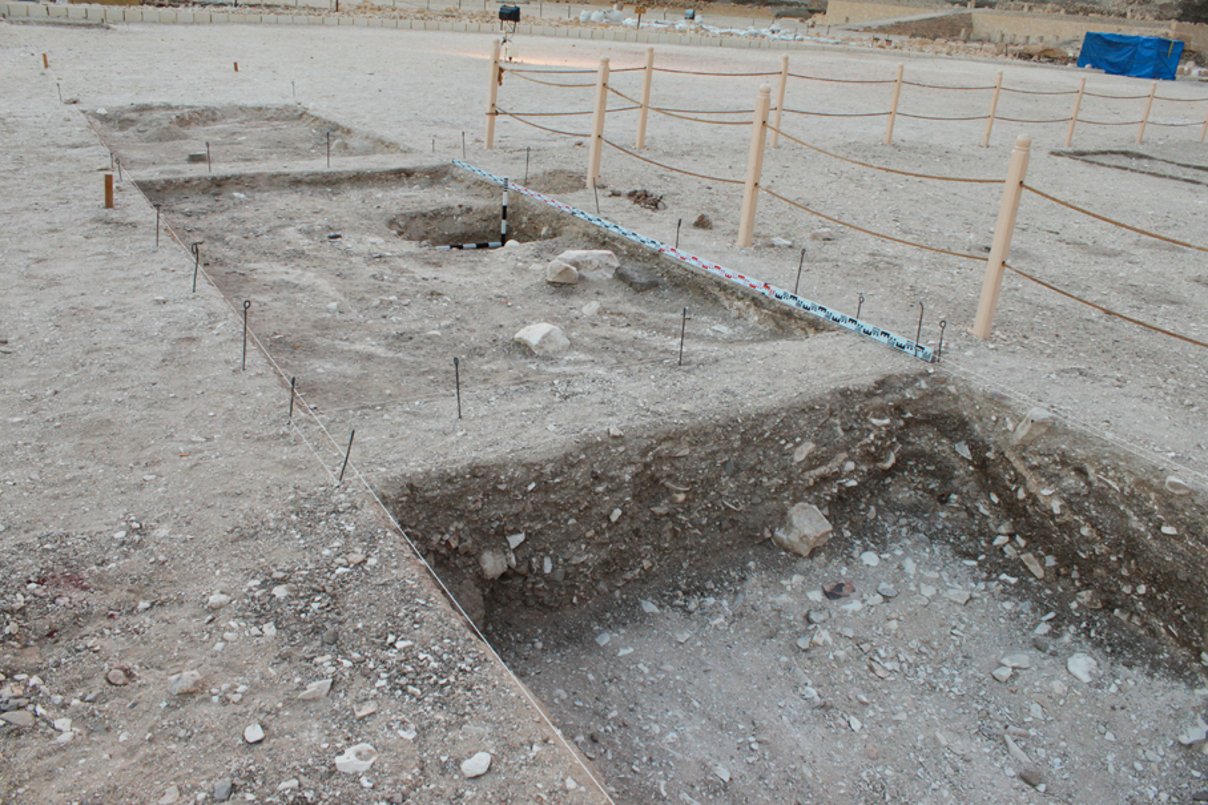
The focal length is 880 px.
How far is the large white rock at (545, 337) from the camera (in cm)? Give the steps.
Endpoints: (514, 341), (565, 336)
Physical span ≈ 31.9 cm
Span in pixels = √((565 - 514)² + (341 - 336)²) = 51 px
Distance = focal length · physical span / span in pixels = 880 · 31.9 / 51 = 550.4 cm
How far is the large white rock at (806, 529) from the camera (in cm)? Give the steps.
Endpoints: (814, 505), (786, 550)
Physical span ≈ 27.7 cm
Span in pixels = √((814 - 786)² + (550 - 505)²) = 53 px
Distance = focal length · physical span / span in pixels = 880 · 27.7 / 53 = 459.9 cm
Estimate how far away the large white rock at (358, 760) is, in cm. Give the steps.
Endpoints: (334, 759), (376, 758)
Physical span ≈ 11.8 cm
Span in pixels = √((376 - 334)² + (759 - 758)²) = 42 px
Distance = focal length · physical span / span in pixels = 880 · 11.8 / 42 = 247.2 cm
